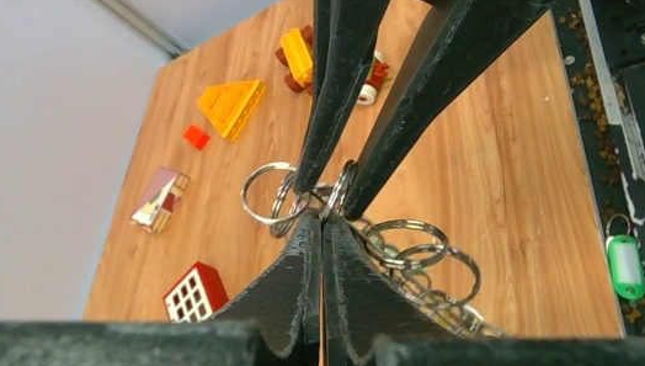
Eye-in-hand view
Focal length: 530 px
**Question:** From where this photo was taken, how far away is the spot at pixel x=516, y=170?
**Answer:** 46.3 centimeters

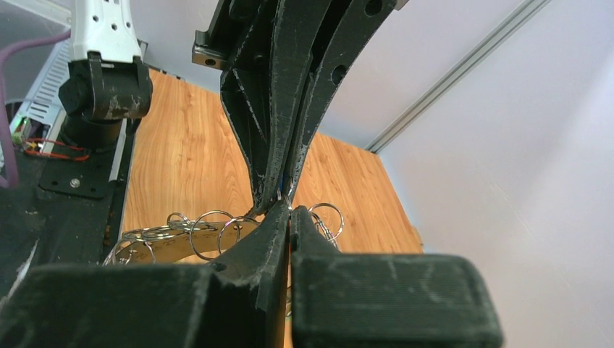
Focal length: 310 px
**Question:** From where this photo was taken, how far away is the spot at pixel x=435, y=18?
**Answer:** 73.5 centimeters

